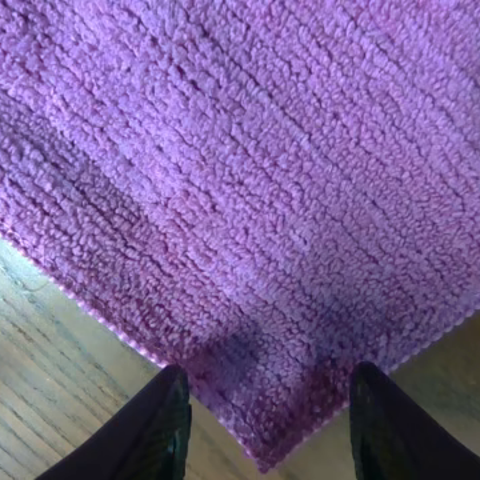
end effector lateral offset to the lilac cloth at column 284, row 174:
Right by 0.4 cm.
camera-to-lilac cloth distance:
9.0 cm.
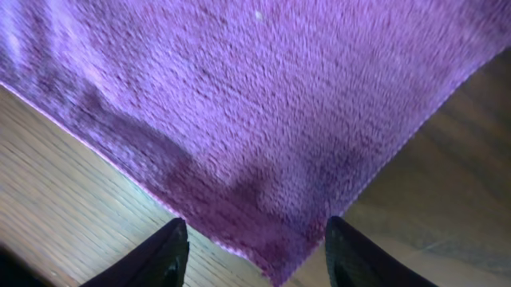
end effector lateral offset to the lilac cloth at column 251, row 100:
Left by 0.1 cm.
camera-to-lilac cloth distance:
10.7 cm.
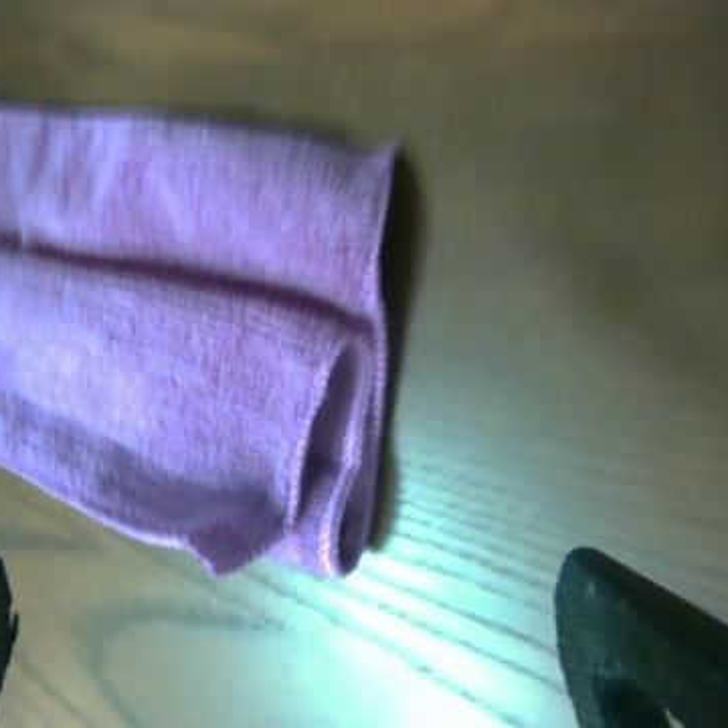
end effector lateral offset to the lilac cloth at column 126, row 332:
Left by 5.0 cm.
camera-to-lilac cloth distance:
21.8 cm.
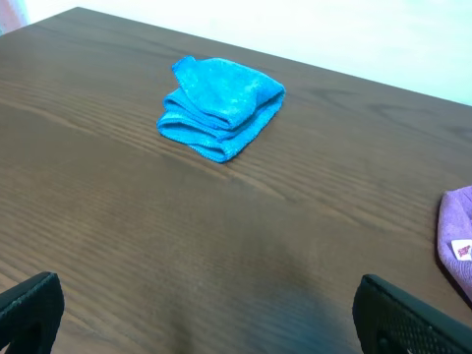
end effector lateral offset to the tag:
Right by 23.5 cm.
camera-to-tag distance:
28.8 cm.
